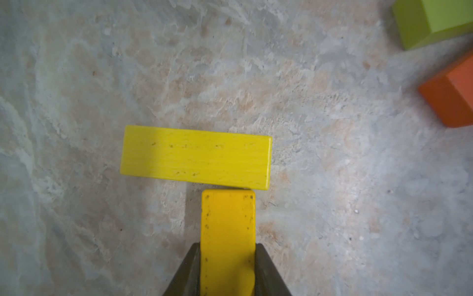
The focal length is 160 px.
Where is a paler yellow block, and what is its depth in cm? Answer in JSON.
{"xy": [196, 157], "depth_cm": 9.1}
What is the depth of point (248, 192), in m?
0.085
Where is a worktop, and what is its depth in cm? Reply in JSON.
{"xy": [332, 179], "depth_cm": 9.7}
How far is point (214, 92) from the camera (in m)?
0.103
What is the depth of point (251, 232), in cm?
8.4
